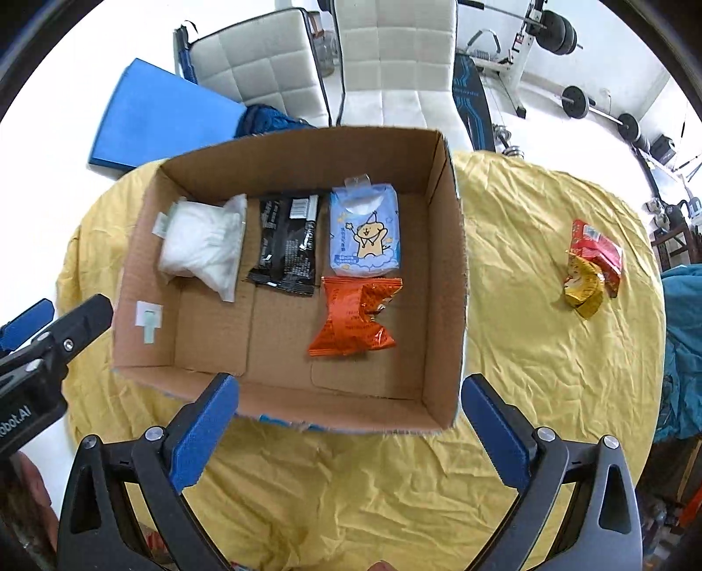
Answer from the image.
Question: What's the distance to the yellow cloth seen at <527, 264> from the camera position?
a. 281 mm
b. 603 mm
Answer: a

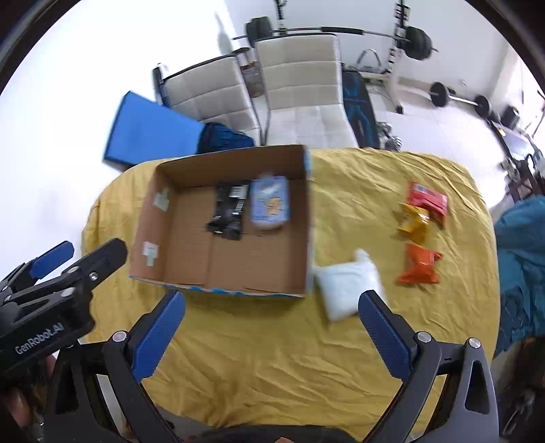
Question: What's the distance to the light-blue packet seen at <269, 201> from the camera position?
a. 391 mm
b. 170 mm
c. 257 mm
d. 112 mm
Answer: a

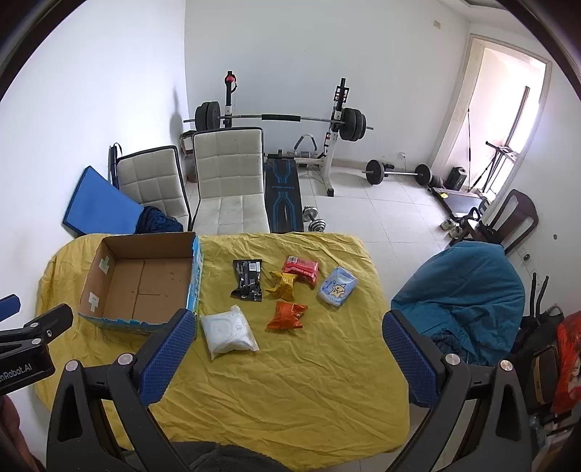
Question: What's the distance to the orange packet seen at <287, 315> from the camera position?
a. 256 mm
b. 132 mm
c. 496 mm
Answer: c

